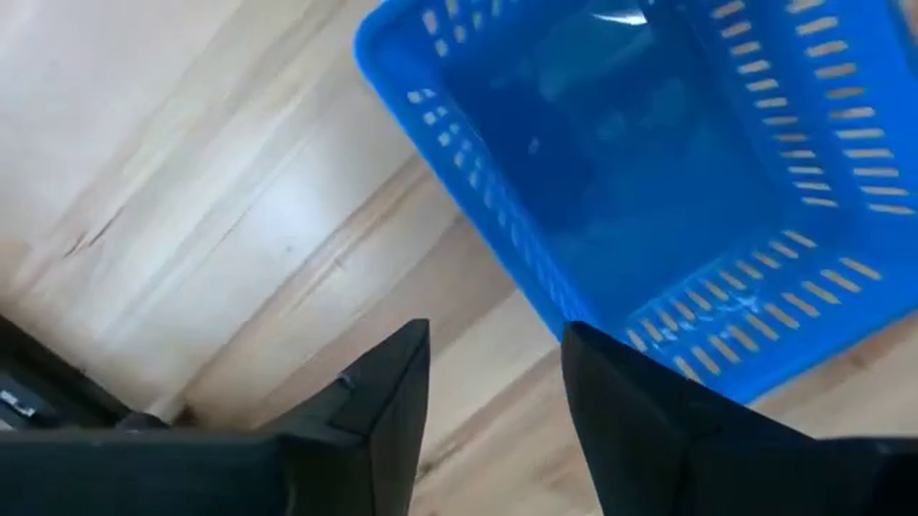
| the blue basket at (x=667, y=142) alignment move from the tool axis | Right by 0.072 meters and up by 0.037 meters |
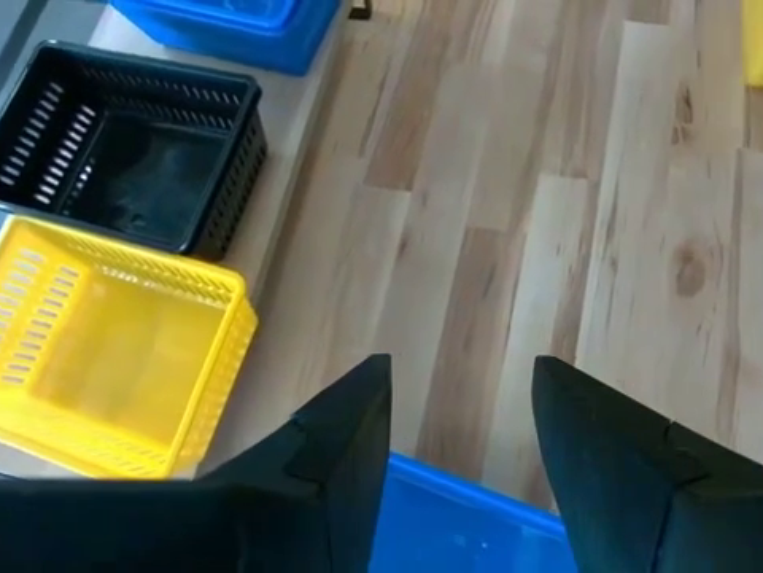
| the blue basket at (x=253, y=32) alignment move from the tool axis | Left by 0.121 meters and up by 0.099 meters |
